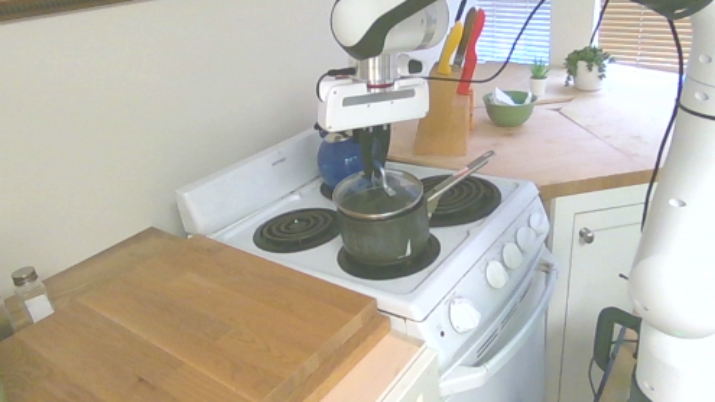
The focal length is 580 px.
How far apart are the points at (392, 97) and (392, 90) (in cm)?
1.3
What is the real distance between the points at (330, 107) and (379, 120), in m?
0.095
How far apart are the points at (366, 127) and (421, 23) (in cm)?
21.7
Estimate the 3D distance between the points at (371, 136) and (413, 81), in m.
0.115
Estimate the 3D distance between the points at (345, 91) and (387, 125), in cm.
10.5
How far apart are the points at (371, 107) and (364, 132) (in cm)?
4.4
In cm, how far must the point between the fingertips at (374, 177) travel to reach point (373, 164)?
3.2
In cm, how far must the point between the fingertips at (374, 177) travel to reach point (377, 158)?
3.6
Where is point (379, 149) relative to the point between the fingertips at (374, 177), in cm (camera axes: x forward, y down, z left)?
-2.5, -4.7, -0.8
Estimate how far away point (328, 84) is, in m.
0.911
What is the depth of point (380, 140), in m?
0.984
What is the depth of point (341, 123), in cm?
92.7
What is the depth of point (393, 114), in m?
0.974
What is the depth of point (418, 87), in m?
0.981
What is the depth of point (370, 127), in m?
0.966
